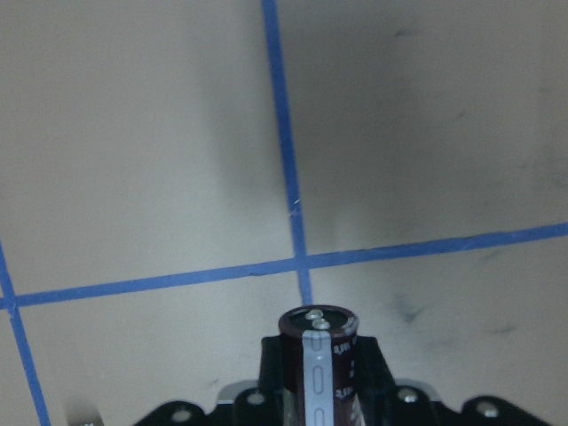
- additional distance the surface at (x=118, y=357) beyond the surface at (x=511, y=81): 4.6 cm
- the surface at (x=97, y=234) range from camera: 30.5 cm
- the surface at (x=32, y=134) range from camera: 29.1 cm
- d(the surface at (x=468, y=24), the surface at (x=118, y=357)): 35.1 cm
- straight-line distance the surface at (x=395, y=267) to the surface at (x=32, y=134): 27.9 cm
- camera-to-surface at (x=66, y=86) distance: 28.5 cm
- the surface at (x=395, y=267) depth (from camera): 30.3 cm
